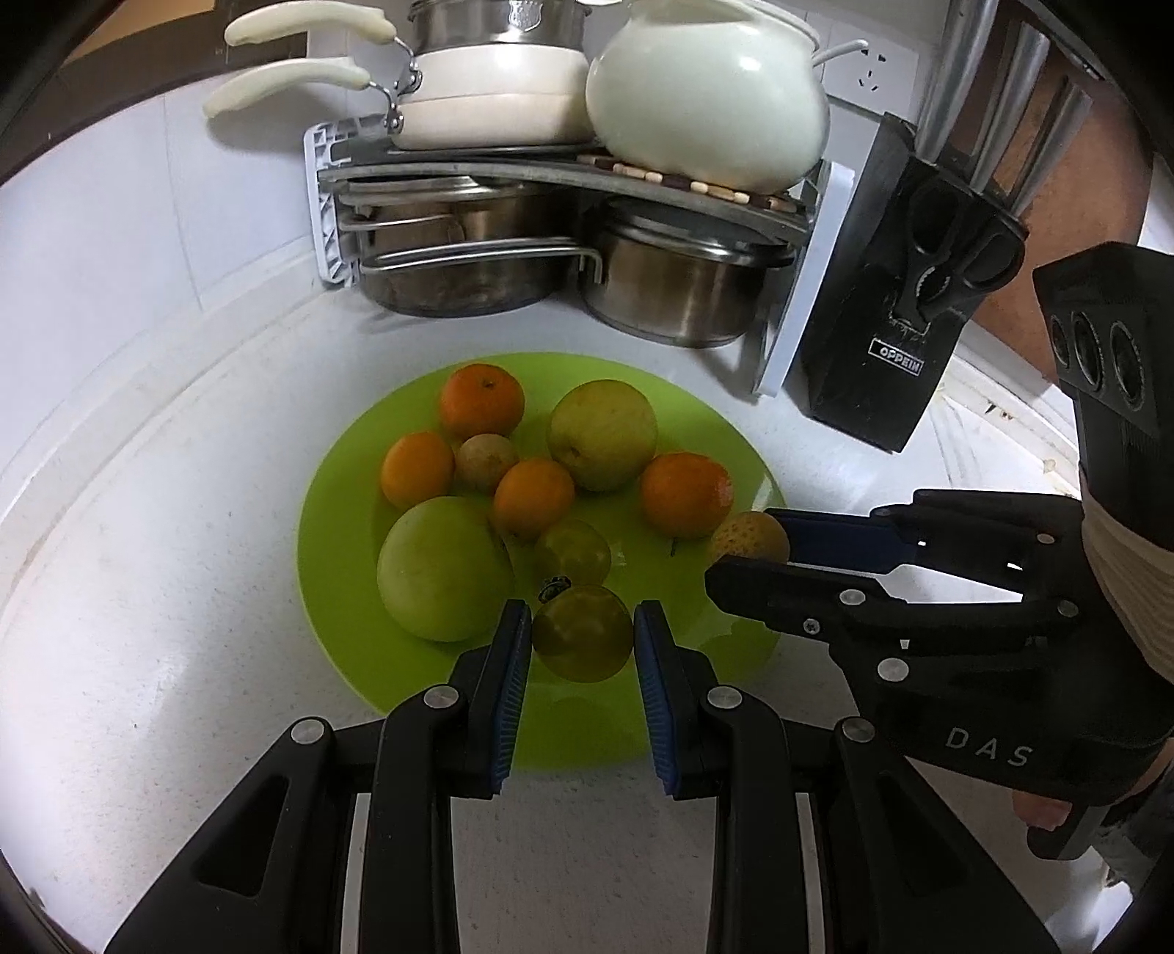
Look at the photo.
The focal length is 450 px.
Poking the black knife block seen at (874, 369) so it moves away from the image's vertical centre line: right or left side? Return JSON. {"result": "left"}
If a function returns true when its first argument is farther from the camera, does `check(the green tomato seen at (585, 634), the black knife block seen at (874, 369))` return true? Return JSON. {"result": "no"}
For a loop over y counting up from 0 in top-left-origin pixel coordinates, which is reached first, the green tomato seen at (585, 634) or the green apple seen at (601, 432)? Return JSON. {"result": "the green apple"}
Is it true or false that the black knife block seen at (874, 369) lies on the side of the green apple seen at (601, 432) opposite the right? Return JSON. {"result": "false"}
